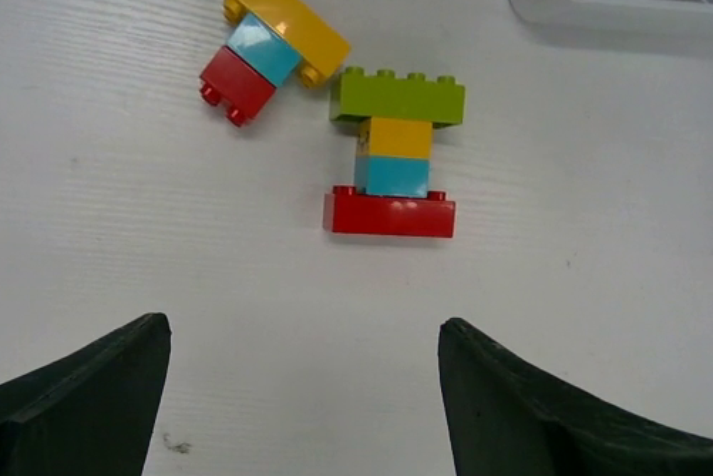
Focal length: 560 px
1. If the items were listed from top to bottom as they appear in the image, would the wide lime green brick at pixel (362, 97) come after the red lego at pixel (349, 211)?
No.
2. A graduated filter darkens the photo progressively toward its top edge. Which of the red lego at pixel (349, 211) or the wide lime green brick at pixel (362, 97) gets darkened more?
The wide lime green brick.
